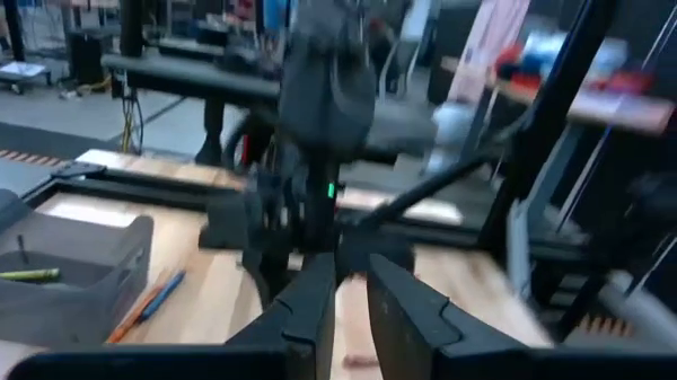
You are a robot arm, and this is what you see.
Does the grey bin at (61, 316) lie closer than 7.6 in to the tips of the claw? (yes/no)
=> No
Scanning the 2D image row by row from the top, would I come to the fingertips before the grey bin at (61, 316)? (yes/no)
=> Yes
